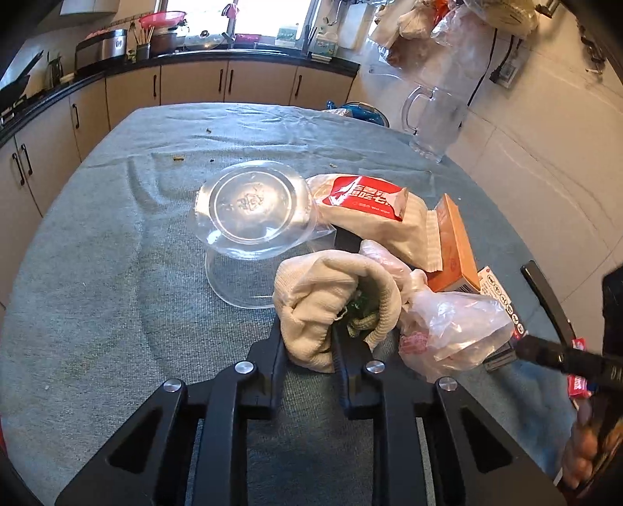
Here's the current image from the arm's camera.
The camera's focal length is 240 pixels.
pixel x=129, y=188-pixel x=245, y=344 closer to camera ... Pixel x=245, y=344
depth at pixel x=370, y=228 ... 15 cm
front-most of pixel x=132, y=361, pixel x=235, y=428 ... Pixel x=235, y=428
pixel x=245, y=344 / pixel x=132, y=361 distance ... 6 cm
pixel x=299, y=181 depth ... 11 cm
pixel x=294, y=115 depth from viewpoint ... 37 cm
